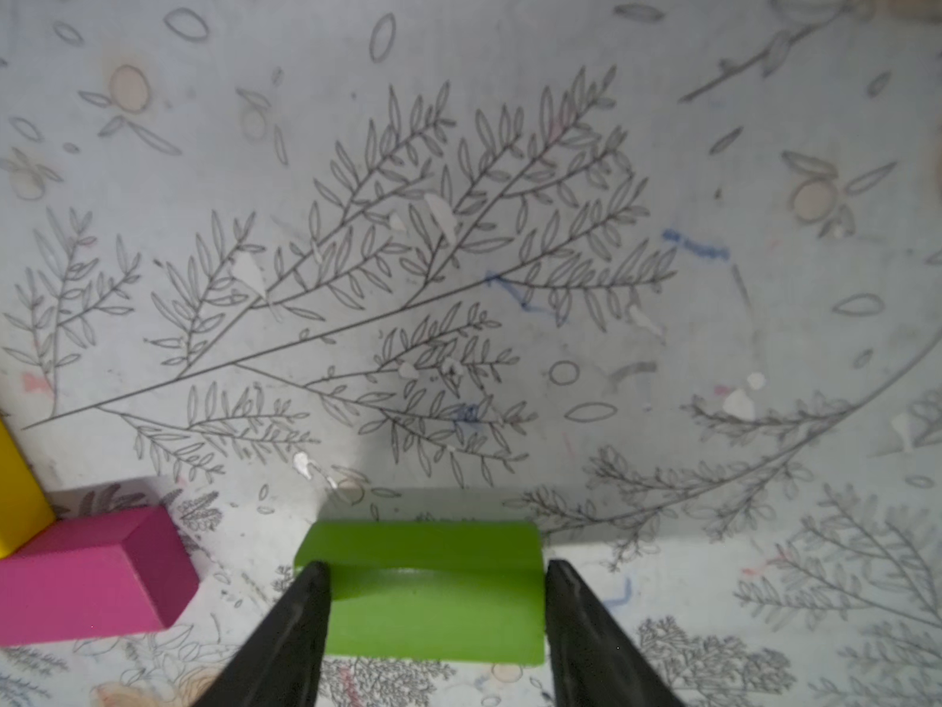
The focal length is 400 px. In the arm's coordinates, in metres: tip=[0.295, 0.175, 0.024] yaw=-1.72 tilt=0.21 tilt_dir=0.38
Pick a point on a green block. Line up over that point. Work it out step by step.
Green block: at (427, 609)
Spot straight below the gripper: (439, 582)
Gap right in the picture ≈ -0.003 m
Gap up in the picture ≈ -0.008 m
Picture right, in the arm's axes = (cos(yaw), sin(yaw)) = (cos(-1.72), sin(-1.72)) = (-0.149, -0.989)
Picture up, in the arm's axes = (-sin(yaw), cos(yaw)) = (0.989, -0.149)
Move = gap right · picture right + gap up · picture up = -0.003 · (-0.149, -0.989) + (-0.008) · (0.989, -0.149) = (-0.007, 0.004) m
Target = tip + move = (0.295, 0.175) + (-0.007, 0.004) = (0.288, 0.179) m
Length of the move = √((-0.007)² + 0.004²) = 0.008 m
Lined up before moving (within 0.02 m)? 0.008 < 0.02, so yes
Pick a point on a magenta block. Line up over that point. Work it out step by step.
Magenta block: at (71, 585)
Spot straight below the gripper: (439, 582)
Gap right in the picture ≈ -0.099 m
Gap up in the picture ≈ -0.011 m
Picture right, in the arm's axes = (cos(yaw), sin(yaw)) = (cos(-1.72), sin(-1.72)) = (-0.149, -0.989)
Picture up, in the arm's axes = (-sin(yaw), cos(yaw)) = (0.989, -0.149)
Move = gap right · picture right + gap up · picture up = -0.099 · (-0.149, -0.989) + (-0.011) · (0.989, -0.149) = (0.004, 0.100) m
Target = tip + move = (0.295, 0.175) + (0.004, 0.100) = (0.299, 0.275) m
Length of the move = √(0.004² + 0.100²) = 0.100 m
Lined up before moving (within 0.02 m)? 0.100 ≥ 0.02, so no
